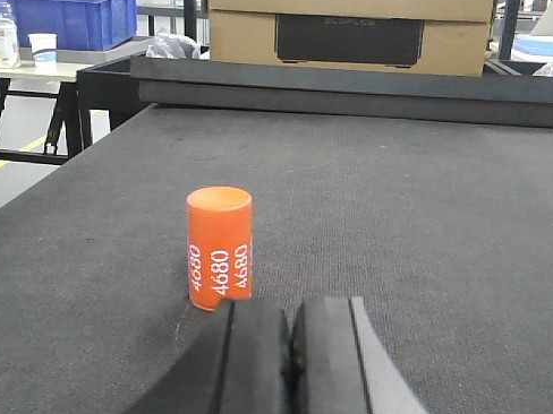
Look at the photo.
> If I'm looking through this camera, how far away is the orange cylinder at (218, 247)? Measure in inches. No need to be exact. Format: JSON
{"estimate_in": 15}
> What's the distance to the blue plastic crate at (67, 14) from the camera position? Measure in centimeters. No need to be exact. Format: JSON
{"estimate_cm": 146}
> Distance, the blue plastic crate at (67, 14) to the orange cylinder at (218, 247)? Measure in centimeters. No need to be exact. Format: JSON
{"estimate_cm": 132}
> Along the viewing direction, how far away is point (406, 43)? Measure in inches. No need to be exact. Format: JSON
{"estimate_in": 36}
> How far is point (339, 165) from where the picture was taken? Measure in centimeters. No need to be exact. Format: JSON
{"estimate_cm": 70}
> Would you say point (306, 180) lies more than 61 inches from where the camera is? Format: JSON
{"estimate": false}
